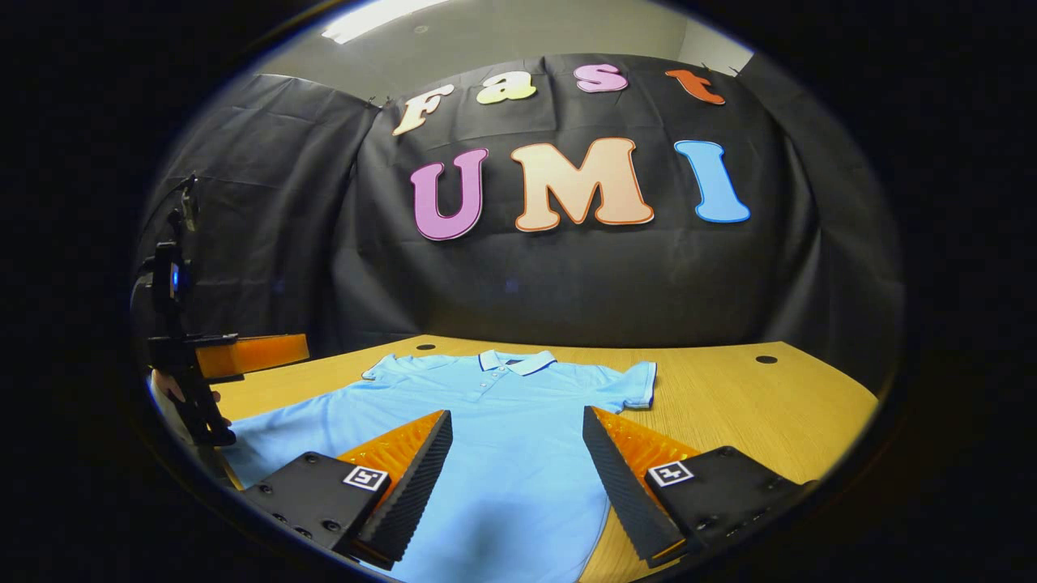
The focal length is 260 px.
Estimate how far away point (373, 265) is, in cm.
81.5
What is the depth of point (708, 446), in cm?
17.2
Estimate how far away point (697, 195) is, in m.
0.489
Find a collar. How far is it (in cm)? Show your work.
Location: (491, 359)
Opposite edges: (479, 361), (549, 363)
Span in pixels = √((549 - 479)² + (363 - 361)²) = 70 px
Real span ≈ 14.5 cm
Depth = focal length · real span / span in pixels = 260 · 14.5 / 70 = 53.9 cm
